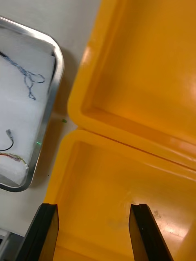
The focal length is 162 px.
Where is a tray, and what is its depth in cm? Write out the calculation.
Pixel: (54, 82)
Opposite edges: (31, 28), (31, 181)
Apparent size = 181 - 28 = 153 px
Actual size: about 22.9 cm
Distance from the camera = focal length * actual size / apparent size = 162 * 22.9 / 153 = 24.2 cm
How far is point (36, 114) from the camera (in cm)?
26.1
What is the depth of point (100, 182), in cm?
28.9
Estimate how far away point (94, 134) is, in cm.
20.0
